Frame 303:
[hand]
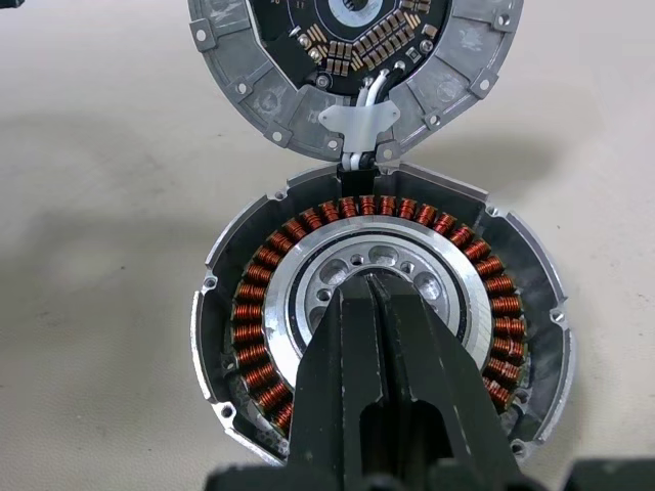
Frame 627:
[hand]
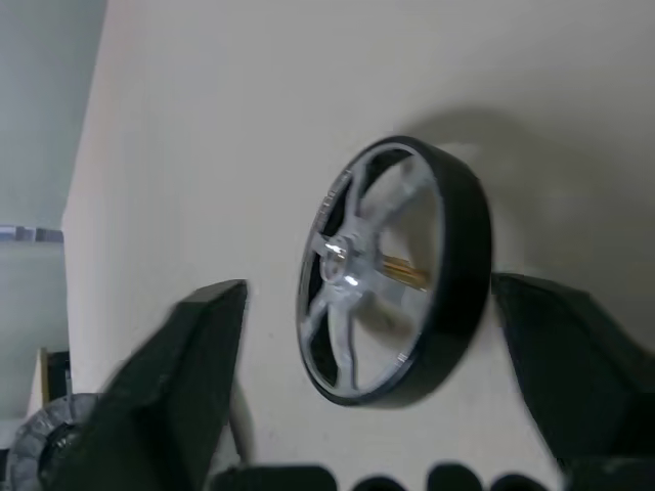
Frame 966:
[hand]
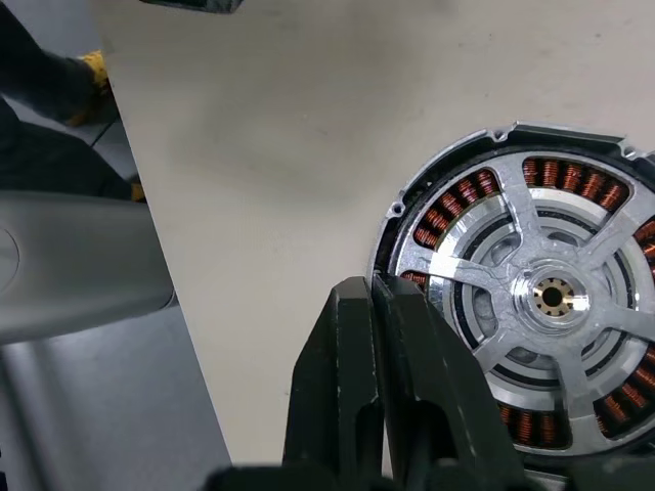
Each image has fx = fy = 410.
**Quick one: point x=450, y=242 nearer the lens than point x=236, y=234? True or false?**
true

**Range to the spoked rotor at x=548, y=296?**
4.3 inches

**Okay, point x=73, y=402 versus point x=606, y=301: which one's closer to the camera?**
point x=606, y=301

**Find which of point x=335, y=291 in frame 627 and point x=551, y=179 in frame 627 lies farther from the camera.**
point x=335, y=291 in frame 627

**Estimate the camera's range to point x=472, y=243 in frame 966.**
4.5 inches

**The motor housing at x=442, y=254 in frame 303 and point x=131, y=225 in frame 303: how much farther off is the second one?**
1.6 inches

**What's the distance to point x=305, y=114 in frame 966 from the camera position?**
5.6 inches

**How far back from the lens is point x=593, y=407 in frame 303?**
4.3 inches

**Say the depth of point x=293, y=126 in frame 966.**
5.6 inches

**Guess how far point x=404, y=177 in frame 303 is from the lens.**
4.9 inches

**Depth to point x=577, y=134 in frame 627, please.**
4.2 inches

